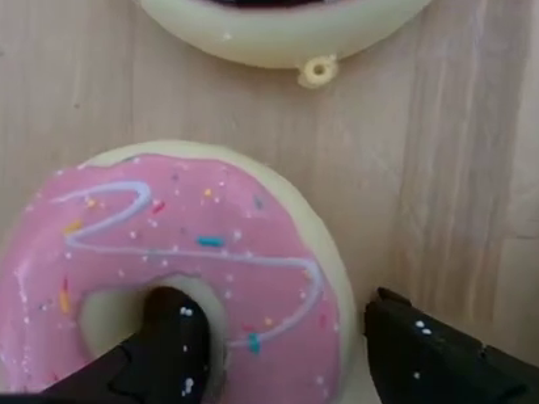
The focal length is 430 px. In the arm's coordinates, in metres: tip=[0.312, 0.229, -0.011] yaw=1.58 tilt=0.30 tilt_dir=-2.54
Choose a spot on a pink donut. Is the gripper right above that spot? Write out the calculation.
Pink donut: at (169, 209)
Where the gripper would land: (287, 307)
Gap right in the image ≈ -0.021 m
Gap up in the image ≈ 0.026 m
Image right, in the arm's axes = (cos(yaw), sin(yaw)) = (cos(1.58), sin(1.58)) = (-0.009, 1.000)
Image up, in the arm's axes = (-sin(yaw), cos(yaw)) = (-1.000, -0.009)
Move = gap right × image right + gap up × image up = -0.021 × (-0.009, 1.000) + 0.026 × (-1.000, -0.009) = (-0.026, -0.021) m
Goal = tip + move = (0.312, 0.229) + (-0.026, -0.021) = (0.286, 0.208) m
Length of the move = √((-0.026)² + (-0.021)²) = 0.033 m
Lined up (within 0.02 m)? 0.033 ≥ 0.02, so no
